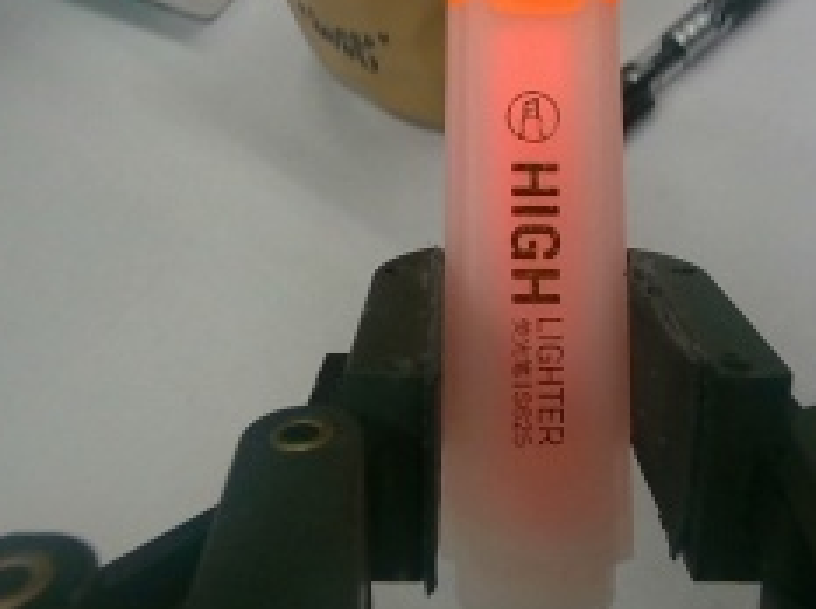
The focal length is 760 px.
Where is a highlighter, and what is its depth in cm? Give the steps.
Pixel: (534, 505)
Edge pixels: (446, 232), (621, 232)
Span in the image = 621 - 446 = 175 px
Actual span ~ 2.1 cm
Distance = focal length * actual span / span in the image = 760 * 2.1 / 175 = 9.1 cm
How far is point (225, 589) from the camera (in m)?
0.053
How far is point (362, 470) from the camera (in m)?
0.067
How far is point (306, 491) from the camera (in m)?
0.063
